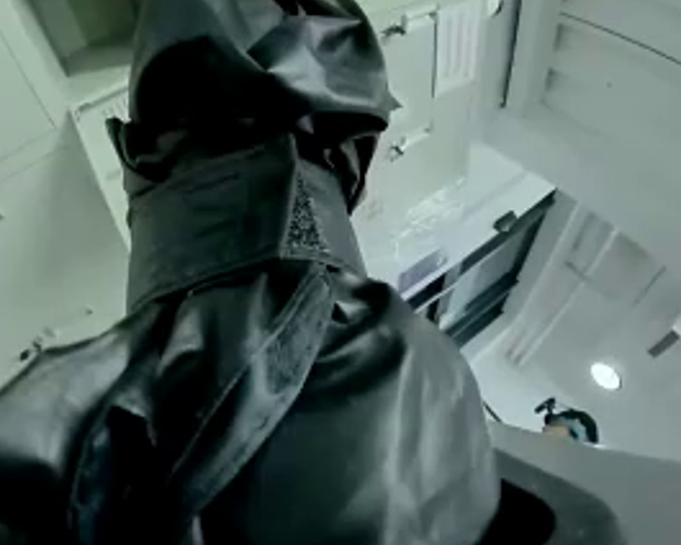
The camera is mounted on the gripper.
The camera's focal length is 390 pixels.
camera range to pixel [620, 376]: 157.3 inches
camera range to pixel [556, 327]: 178.9 inches
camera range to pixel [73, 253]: 22.2 inches
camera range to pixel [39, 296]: 22.5 inches
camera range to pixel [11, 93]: 14.0 inches
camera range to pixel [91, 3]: 23.7 inches
